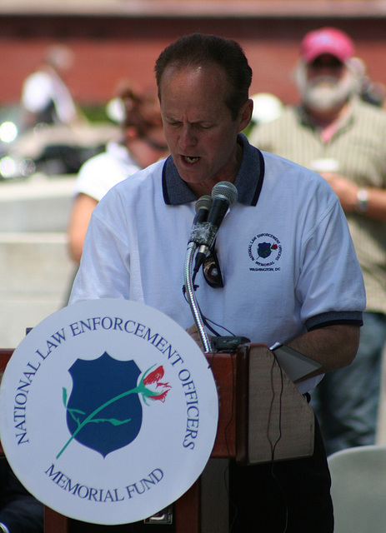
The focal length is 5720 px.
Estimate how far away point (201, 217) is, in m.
11.741
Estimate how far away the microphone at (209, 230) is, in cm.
1173.3
